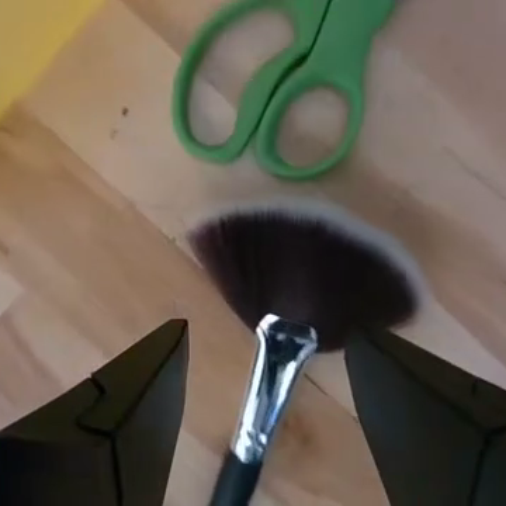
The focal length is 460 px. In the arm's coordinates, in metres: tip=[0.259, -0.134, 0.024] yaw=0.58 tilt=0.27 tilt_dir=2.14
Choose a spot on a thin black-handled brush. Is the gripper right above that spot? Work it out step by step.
Thin black-handled brush: pixel (315, 276)
Spot straight below the gripper: (262, 310)
Offset right in the picture ≈ 0.016 m
Offset up in the picture ≈ 0.011 m
Picture right, in the arm's axes = (cos(yaw), sin(yaw)) = (cos(0.58), sin(0.58)) = (0.836, 0.548)
Picture up, in the arm's axes = (-sin(yaw), cos(yaw)) = (-0.548, 0.836)
Move = offset right × picture right + offset up × picture up = 0.016 × (0.836, 0.548) + 0.011 × (-0.548, 0.836) = (0.007, 0.018) m
Target = tip + move = (0.259, -0.134) + (0.007, 0.018) = (0.266, -0.116) m
Distance to move = √(0.007² + 0.018²) = 0.019 m
Lined up (within 0.02 m)? 0.019 < 0.02, so yes
